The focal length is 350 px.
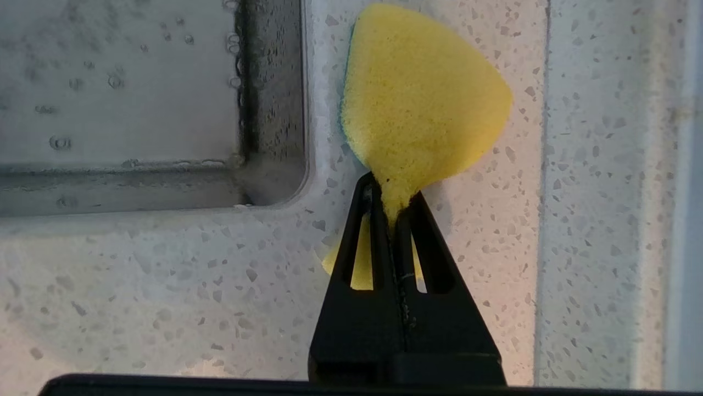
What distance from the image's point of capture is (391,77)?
11.5 cm

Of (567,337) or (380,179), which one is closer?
(380,179)

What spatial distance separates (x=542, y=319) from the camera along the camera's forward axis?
5.73 inches

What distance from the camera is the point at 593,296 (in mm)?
135

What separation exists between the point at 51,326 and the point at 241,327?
0.171 ft

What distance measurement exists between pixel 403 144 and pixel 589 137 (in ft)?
0.260

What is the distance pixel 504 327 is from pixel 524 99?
3.63 inches

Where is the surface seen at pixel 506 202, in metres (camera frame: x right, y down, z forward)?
(0.062, 0.001, 0.143)

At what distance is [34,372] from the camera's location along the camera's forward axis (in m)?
0.099

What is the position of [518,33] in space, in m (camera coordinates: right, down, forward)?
(0.065, -0.065, 0.137)

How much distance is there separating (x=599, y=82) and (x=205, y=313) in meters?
0.166

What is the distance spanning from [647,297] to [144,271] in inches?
6.74

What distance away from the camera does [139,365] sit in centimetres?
10.6

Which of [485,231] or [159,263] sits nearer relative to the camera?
[159,263]

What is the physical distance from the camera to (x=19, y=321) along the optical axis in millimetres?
98

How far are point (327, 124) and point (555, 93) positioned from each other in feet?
0.309

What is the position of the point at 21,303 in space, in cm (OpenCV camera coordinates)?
(-9.3, 2.9, 9.8)

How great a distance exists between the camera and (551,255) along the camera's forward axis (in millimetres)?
144

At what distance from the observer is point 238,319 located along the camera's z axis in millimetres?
114

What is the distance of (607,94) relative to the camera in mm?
135
